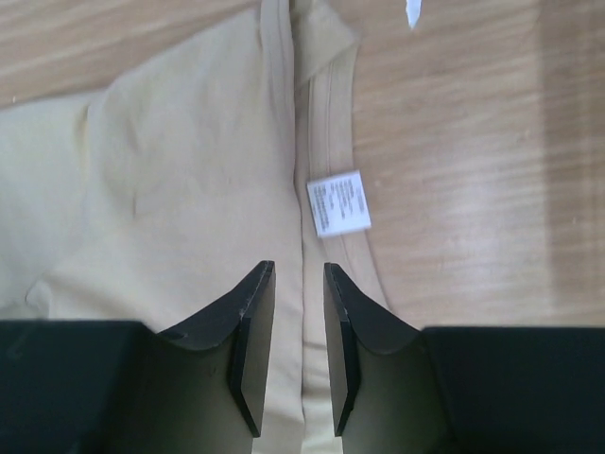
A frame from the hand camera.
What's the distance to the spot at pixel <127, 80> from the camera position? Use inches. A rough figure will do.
Around 8in.
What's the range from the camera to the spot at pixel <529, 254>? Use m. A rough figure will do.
0.20m or so.
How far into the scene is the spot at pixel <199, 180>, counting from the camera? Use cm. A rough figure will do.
Maybe 22cm.
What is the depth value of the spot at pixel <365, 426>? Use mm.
Depth: 65mm.
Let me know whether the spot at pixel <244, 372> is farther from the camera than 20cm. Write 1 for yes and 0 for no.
0
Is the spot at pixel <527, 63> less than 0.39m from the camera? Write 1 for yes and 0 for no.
1
